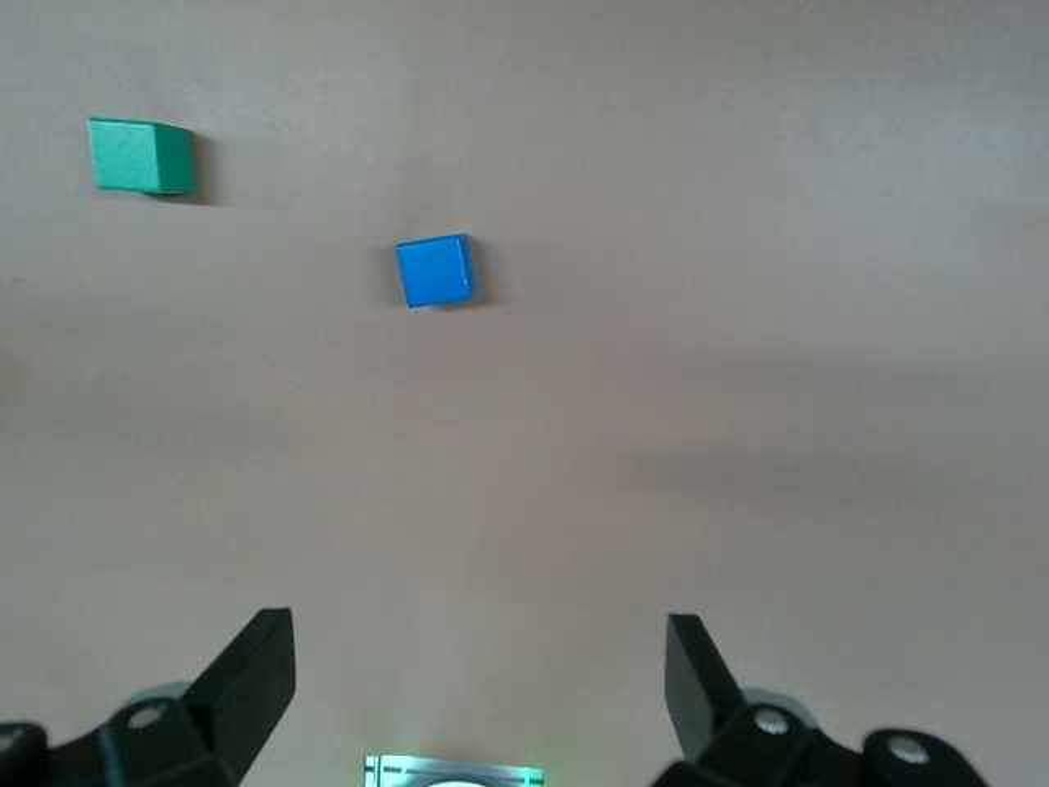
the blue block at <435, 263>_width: 5 centimetres
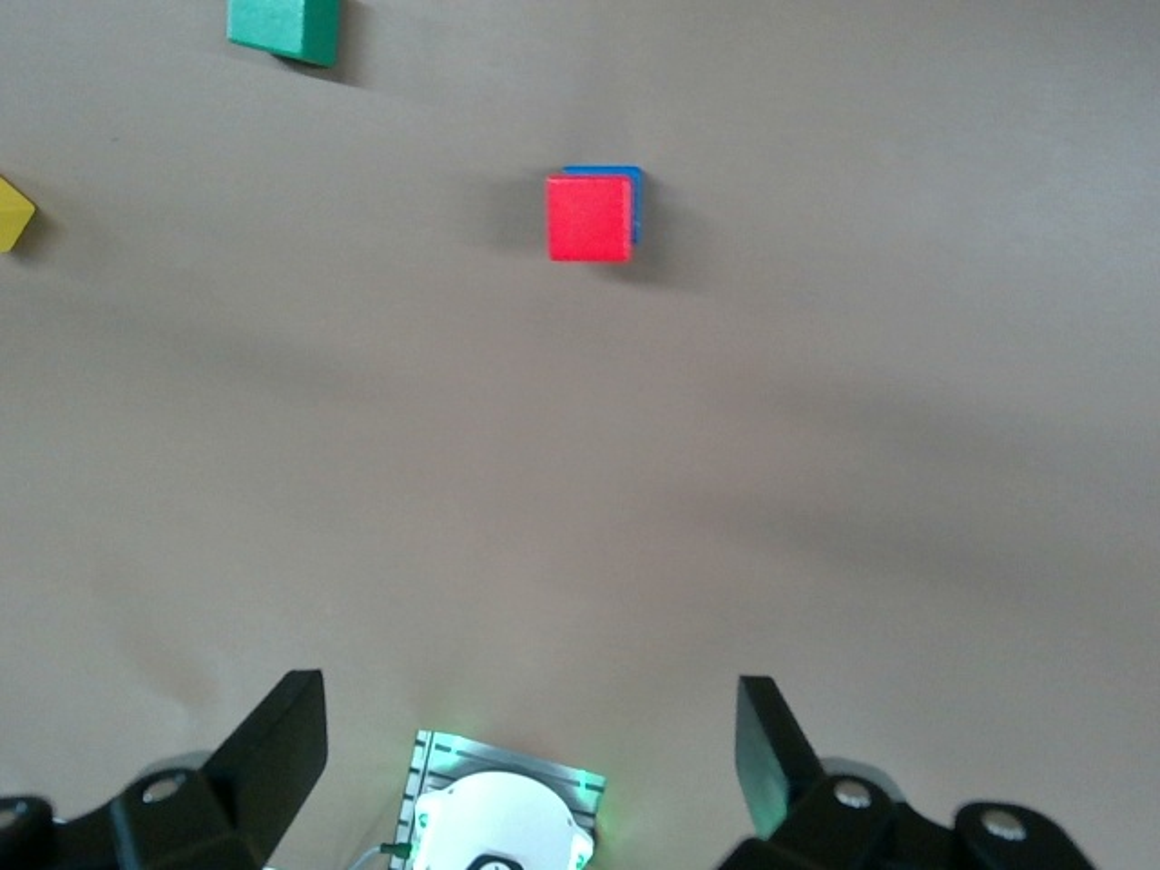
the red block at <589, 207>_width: 5 centimetres
